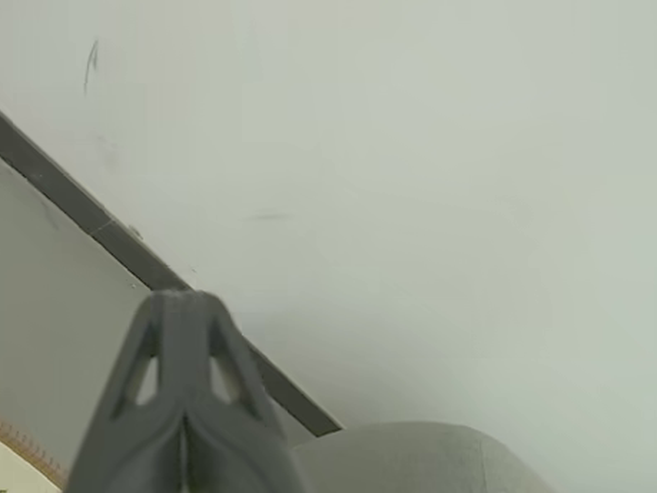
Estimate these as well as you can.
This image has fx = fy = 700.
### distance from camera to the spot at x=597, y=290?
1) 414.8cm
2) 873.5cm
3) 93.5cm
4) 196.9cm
3

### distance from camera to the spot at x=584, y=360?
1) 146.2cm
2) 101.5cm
2

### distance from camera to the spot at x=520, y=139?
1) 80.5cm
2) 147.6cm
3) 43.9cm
1

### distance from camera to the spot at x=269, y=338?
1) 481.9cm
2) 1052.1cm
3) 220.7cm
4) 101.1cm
4

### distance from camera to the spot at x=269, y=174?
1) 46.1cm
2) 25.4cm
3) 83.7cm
3

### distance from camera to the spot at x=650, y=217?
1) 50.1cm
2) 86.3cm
2

